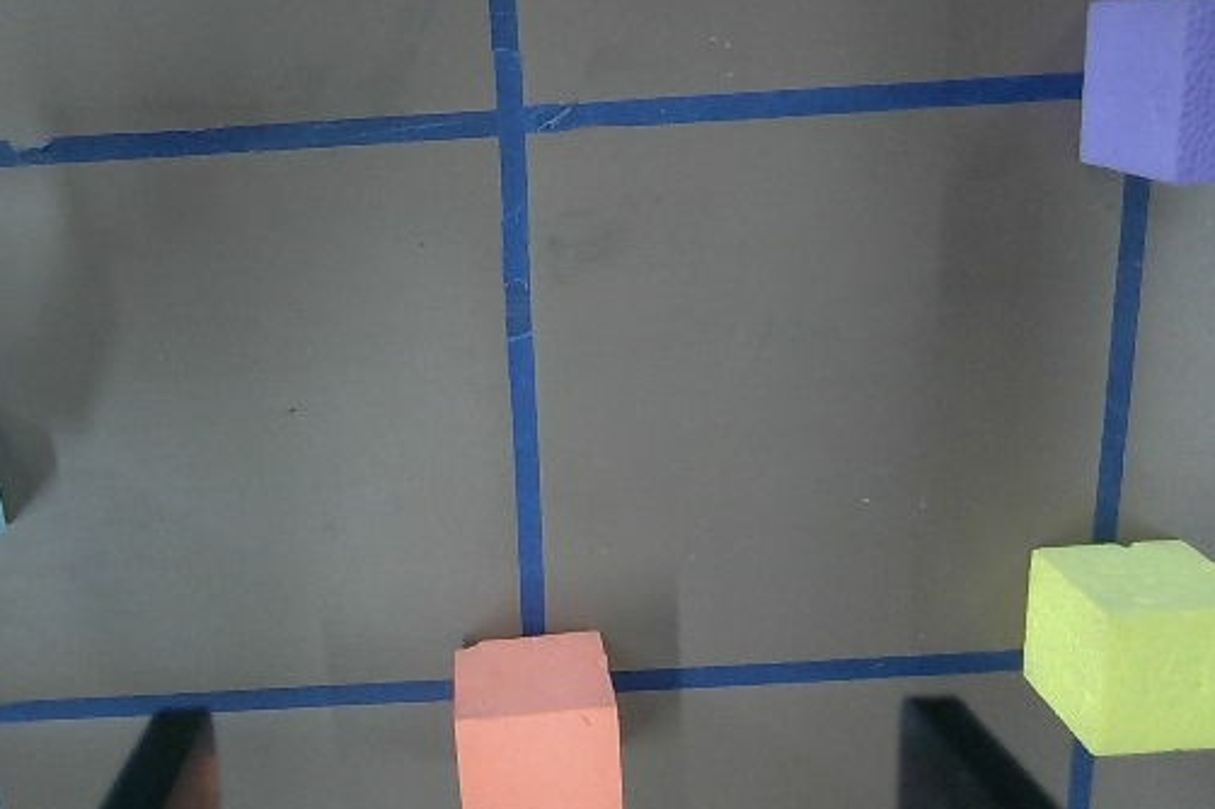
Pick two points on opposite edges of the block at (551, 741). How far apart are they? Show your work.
Real size ≈ 5.9 cm
Edges: (458, 749), (618, 736)
Size in the image = sqrt((618 - 458)^2 + (749 - 736)^2) = 161 px
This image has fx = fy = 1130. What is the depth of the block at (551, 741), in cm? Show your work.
Depth = focal length * real size / size in the image = 1130 * 5.9 / 161 = 41.4 cm
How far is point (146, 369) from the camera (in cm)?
44.8
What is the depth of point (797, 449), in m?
0.45
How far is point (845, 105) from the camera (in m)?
0.42
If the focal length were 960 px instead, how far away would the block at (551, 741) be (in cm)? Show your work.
Depth = focal length * real size / size in the image = 960 * 5.9 / 161 = 35.2 cm
